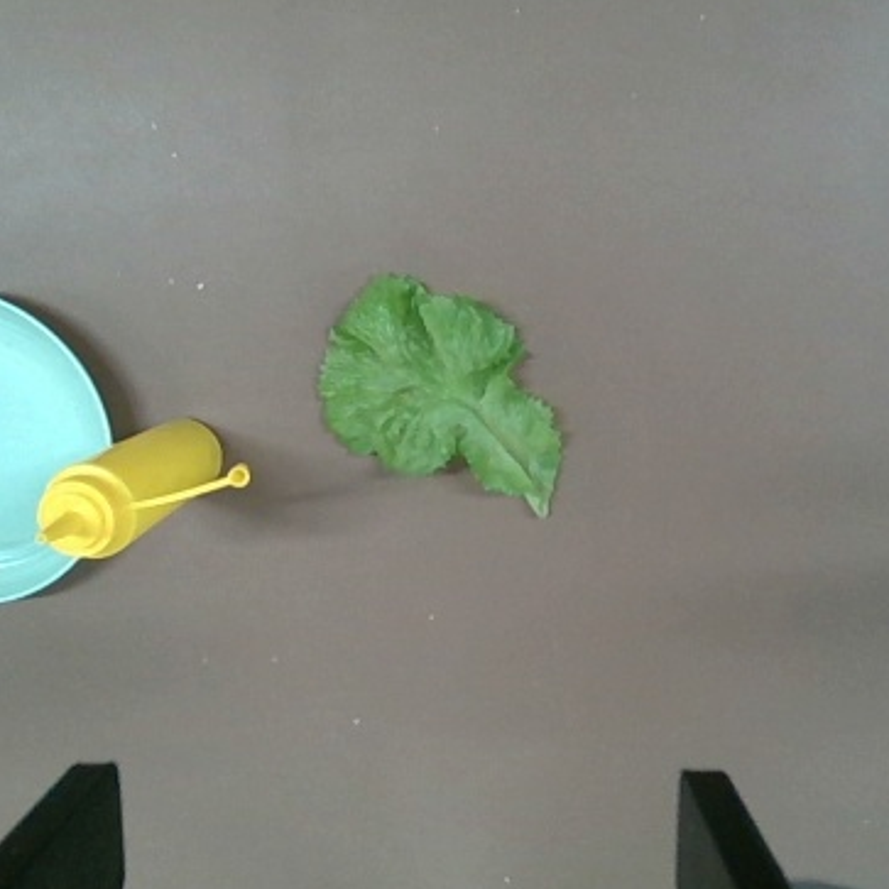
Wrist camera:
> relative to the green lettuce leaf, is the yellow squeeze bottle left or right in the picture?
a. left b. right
a
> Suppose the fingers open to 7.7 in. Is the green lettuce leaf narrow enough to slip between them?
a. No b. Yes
b
